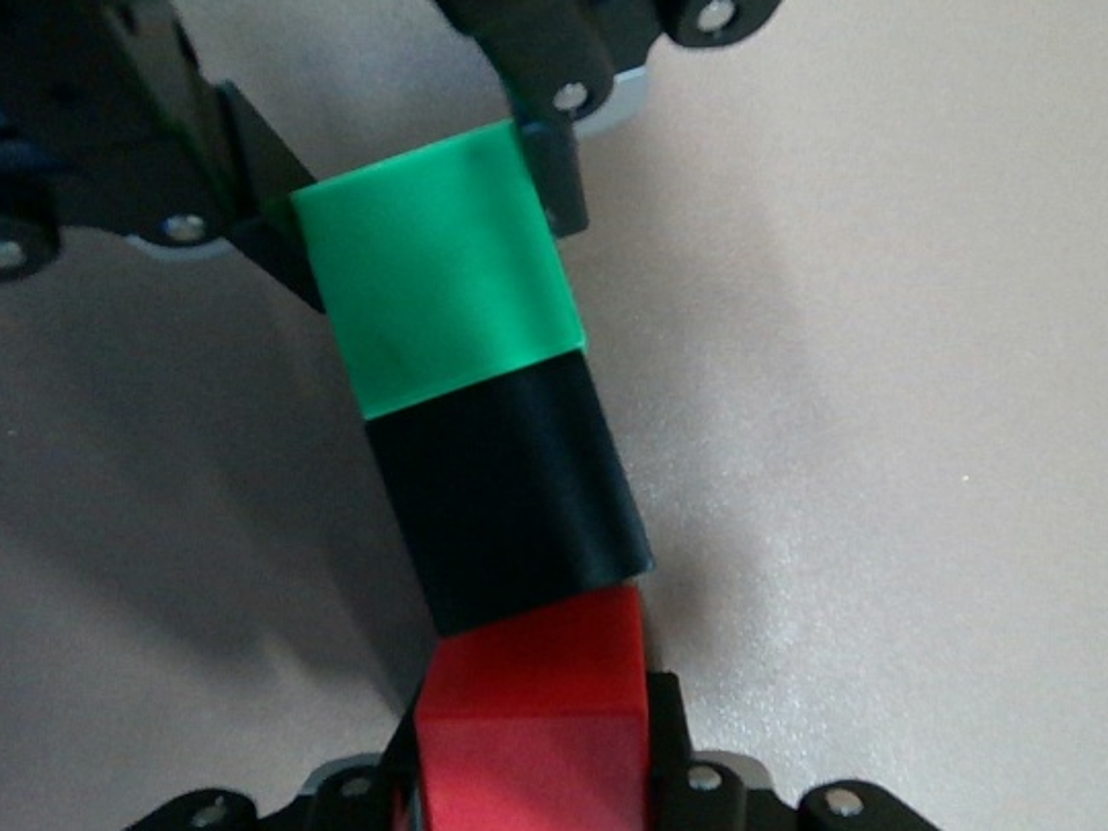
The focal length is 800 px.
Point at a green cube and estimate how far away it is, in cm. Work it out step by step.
Pixel: (440, 269)
Edges: (398, 155), (476, 381)
Size in pixels = √((476 − 398)² + (381 − 155)²) = 239 px
Physical size ≈ 3.6 cm
Distance = focal length × physical size / size in pixels = 800 × 3.6 / 239 = 12.1 cm
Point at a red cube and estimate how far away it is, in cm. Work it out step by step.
Pixel: (532, 764)
Edges: (419, 752), (648, 732)
Size in pixels = √((648 − 419)² + (752 − 732)²) = 230 px
Physical size ≈ 3.5 cm
Distance = focal length × physical size / size in pixels = 800 × 3.5 / 230 = 12.2 cm
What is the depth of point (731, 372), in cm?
15.7
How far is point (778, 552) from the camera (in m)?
0.159
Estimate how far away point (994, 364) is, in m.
0.159
